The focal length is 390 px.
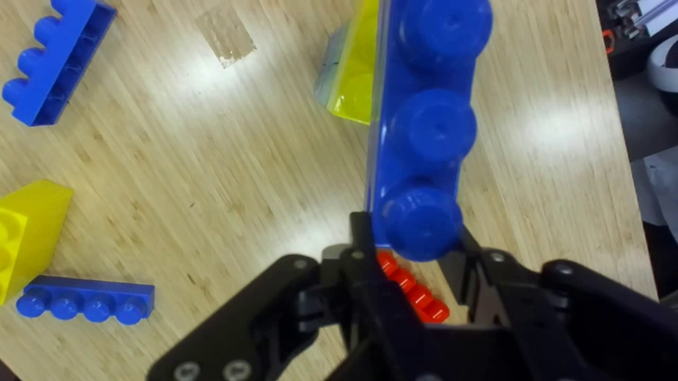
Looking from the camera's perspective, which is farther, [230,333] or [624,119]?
[624,119]

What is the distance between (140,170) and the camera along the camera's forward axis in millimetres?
400

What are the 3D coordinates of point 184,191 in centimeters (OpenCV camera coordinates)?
(-16.3, -0.1, 41.2)

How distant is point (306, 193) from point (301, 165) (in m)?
0.03

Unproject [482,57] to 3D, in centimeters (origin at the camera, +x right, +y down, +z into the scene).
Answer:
(14.8, -13.9, 40.2)

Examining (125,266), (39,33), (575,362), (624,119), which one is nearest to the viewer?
(575,362)

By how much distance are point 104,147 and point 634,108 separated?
656 millimetres

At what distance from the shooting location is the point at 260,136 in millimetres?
402

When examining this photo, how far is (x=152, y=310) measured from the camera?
17.78 inches

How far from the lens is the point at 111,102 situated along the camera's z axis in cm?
37.6

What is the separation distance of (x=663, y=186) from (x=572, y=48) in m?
1.00

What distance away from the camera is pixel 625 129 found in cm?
54.0

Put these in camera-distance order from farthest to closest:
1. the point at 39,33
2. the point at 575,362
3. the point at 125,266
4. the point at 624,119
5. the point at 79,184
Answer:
the point at 624,119
the point at 125,266
the point at 79,184
the point at 39,33
the point at 575,362

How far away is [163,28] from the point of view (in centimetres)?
36.1

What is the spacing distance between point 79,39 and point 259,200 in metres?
0.21

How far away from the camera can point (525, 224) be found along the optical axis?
470 mm

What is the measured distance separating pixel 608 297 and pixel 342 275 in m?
0.07

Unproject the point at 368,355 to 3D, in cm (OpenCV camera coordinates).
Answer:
(0.7, 3.6, 8.6)

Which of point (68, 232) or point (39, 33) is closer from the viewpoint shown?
point (39, 33)

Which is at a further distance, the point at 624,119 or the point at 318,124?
the point at 624,119

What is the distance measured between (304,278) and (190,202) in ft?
1.11

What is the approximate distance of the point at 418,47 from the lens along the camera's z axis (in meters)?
0.12

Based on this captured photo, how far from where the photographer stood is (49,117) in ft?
1.19
